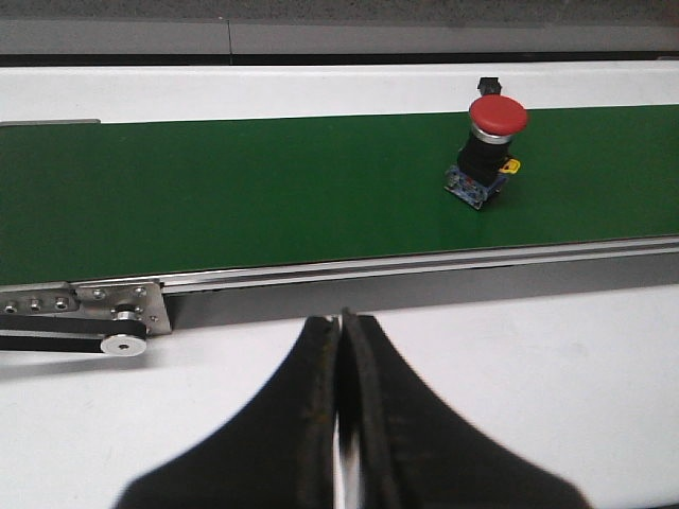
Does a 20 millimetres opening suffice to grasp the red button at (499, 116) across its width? no
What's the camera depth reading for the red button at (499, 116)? around 335 millimetres
